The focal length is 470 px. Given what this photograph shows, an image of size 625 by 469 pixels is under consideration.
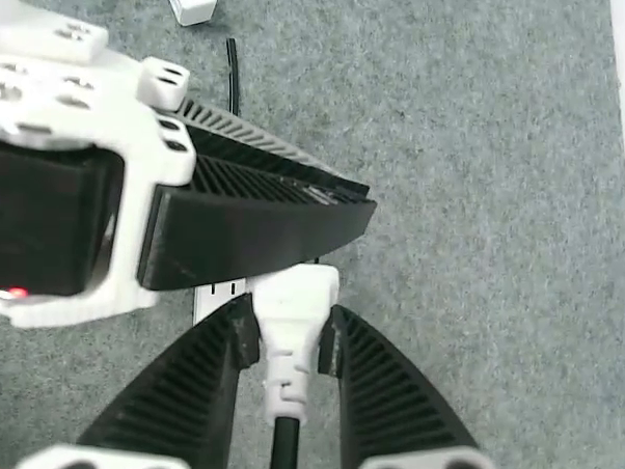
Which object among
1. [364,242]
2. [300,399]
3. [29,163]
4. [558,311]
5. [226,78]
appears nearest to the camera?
[29,163]

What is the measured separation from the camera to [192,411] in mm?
90

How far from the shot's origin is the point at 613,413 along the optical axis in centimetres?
42.2

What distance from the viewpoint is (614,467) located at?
0.426m

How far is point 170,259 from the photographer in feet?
0.290

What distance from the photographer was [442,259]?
0.353 meters

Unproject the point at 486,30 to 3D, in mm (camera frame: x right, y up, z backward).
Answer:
(132, 155, -357)

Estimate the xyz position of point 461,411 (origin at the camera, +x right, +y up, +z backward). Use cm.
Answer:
(11.7, -13.8, -36.5)

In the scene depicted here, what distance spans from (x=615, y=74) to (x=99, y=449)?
18.77 inches

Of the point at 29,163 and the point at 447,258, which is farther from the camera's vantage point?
the point at 447,258

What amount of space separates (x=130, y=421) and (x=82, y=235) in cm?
3.4

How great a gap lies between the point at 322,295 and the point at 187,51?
0.221 metres

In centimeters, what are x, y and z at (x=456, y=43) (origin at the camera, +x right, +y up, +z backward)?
(10.7, 14.2, -34.9)

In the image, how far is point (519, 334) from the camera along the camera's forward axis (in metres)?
0.381

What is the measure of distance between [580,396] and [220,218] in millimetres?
429

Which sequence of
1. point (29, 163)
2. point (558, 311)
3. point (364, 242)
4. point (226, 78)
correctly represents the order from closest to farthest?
point (29, 163), point (226, 78), point (364, 242), point (558, 311)

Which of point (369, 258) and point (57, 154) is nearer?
point (57, 154)

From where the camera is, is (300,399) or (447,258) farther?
(447,258)

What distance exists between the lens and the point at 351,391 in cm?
9.7

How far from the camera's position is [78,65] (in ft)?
0.322

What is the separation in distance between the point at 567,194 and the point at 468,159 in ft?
0.341

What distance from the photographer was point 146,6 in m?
0.276

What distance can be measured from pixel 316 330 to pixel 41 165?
0.073m
